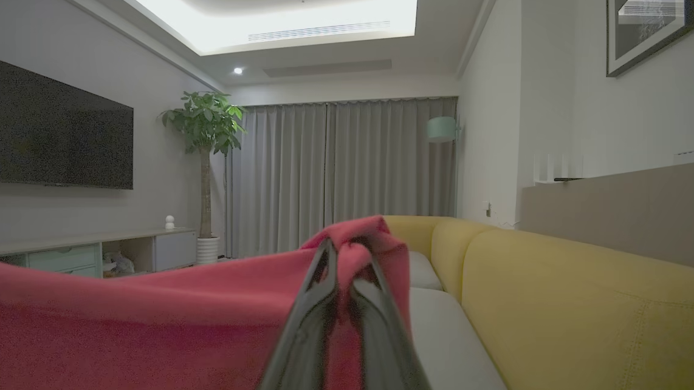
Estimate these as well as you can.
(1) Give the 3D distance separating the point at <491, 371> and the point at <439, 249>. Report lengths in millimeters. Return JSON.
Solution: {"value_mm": 1410}
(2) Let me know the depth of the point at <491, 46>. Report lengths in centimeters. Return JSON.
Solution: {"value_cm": 229.4}
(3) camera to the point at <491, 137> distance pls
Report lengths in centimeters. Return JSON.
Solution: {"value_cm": 216.1}
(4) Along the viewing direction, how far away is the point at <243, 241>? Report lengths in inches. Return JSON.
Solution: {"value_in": 154.0}
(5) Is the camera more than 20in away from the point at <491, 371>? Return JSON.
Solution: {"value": true}
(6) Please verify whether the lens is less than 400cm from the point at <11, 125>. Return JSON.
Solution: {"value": true}
